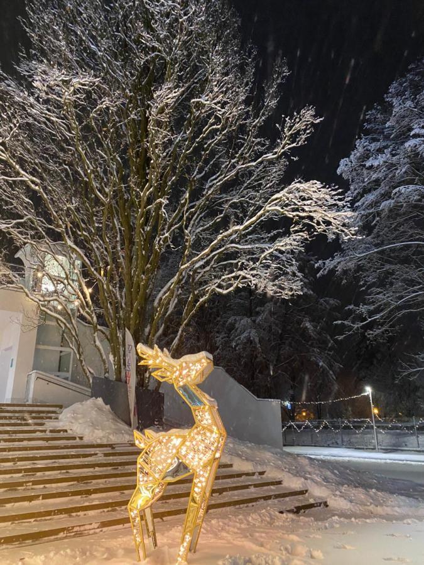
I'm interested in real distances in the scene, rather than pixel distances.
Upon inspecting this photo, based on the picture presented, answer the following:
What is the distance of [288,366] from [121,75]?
717 inches

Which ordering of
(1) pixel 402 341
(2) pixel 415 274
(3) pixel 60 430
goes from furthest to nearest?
(1) pixel 402 341, (2) pixel 415 274, (3) pixel 60 430

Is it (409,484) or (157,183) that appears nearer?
(409,484)

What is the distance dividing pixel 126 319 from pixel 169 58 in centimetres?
692

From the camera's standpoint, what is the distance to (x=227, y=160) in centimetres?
1256

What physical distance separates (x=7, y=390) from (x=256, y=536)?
13.4 m

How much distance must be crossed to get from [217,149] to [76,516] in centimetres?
1056

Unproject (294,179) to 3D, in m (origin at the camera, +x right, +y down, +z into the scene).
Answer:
(2.22, -2.75, 10.79)

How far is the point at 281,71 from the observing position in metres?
11.7

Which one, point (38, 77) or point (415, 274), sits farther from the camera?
point (415, 274)

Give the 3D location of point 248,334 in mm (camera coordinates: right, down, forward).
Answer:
(1894, 2727, 20969)

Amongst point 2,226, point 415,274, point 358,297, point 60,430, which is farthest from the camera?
point 358,297

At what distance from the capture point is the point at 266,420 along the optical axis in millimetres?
13289

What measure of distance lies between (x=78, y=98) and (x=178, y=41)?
9.86 feet

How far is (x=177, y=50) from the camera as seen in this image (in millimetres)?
10461

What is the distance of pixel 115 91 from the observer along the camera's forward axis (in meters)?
10.5

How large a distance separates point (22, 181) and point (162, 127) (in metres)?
4.80

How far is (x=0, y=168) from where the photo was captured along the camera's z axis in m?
11.2

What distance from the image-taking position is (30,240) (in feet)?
37.4

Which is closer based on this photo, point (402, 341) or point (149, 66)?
point (149, 66)

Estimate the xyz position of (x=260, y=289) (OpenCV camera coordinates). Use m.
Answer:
(1.36, 0.19, 11.36)

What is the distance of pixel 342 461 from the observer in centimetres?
1505

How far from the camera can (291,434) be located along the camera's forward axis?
2409cm
